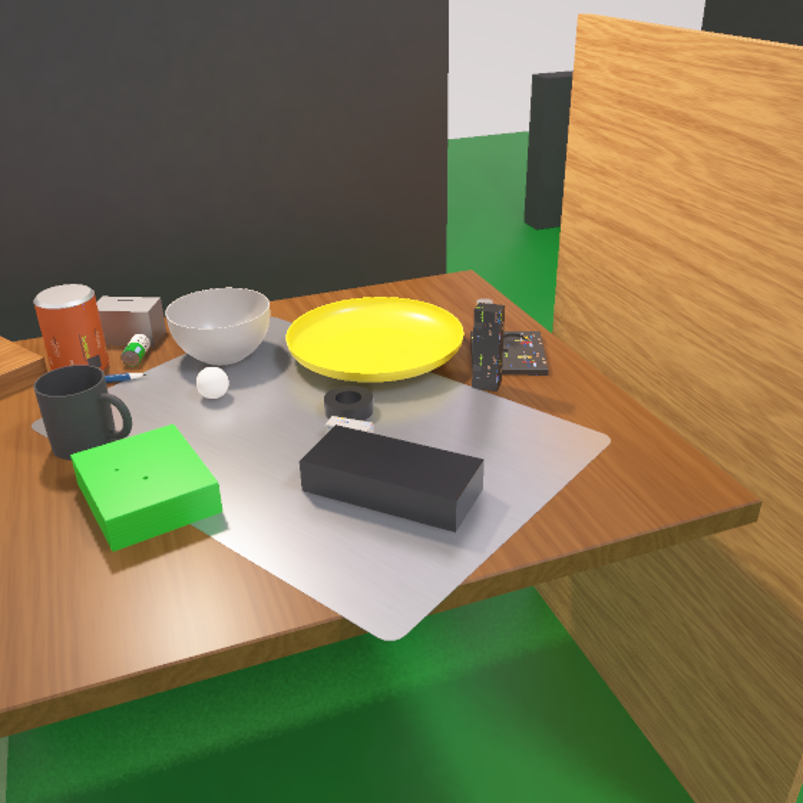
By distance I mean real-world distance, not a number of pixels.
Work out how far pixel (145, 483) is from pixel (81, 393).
approximately 14.6cm

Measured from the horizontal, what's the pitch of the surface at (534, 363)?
approximately 2 degrees

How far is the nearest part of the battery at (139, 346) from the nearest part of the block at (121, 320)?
approximately 1.4cm

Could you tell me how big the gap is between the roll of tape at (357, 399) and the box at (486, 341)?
approximately 13.2cm

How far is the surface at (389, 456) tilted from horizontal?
approximately 0 degrees

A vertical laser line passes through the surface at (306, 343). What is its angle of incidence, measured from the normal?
approximately 24 degrees

